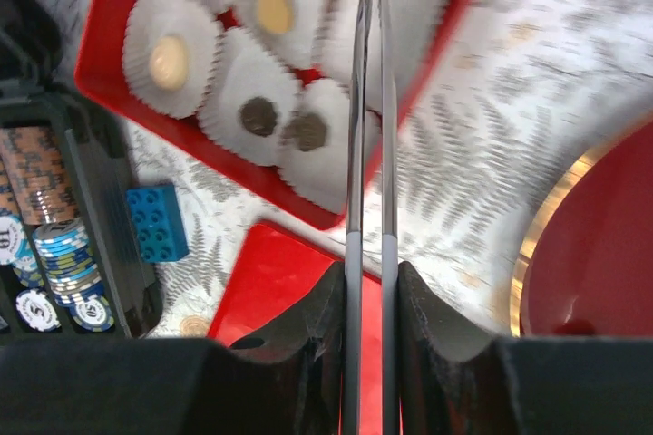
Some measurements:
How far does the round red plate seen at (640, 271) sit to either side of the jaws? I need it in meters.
Right: 0.196 meters
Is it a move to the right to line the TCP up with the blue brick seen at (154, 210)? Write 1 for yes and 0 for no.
0
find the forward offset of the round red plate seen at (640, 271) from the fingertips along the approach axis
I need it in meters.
Roughly 0.073 meters
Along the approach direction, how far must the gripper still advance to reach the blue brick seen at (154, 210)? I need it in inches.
Roughly 5.1 inches
